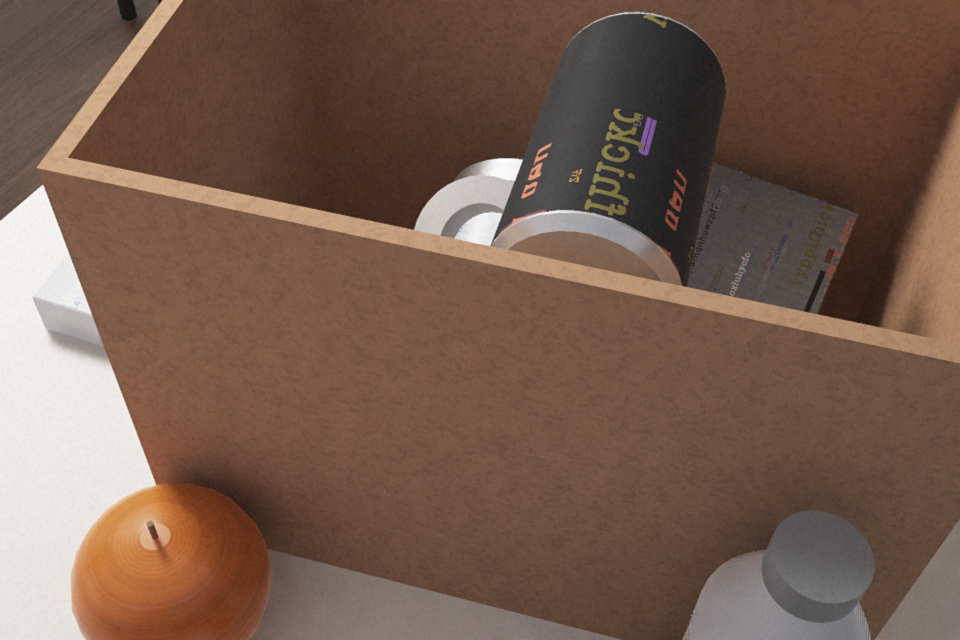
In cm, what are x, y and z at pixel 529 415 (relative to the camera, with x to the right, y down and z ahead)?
(1.7, 3.2, 37.8)

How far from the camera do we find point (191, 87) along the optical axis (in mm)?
425

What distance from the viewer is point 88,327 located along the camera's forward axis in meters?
0.570

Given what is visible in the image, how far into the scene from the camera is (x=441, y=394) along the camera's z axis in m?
0.382

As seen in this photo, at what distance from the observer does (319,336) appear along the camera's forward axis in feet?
1.231

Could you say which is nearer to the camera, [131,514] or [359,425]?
[359,425]

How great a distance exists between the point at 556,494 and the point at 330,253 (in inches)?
5.16

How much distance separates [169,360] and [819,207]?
0.938ft

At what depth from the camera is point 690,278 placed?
52.5 cm

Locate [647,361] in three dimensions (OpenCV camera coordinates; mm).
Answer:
(50, 12, 341)

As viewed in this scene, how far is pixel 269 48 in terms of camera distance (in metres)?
0.492

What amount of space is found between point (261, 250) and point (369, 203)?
26.3 cm

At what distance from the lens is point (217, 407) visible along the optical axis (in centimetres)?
42.7

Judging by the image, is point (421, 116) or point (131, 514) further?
point (421, 116)

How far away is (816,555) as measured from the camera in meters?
0.331

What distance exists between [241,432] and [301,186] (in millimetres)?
176

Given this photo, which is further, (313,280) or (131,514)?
(131,514)

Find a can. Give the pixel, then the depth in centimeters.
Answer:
(621,151), 36.6 centimeters
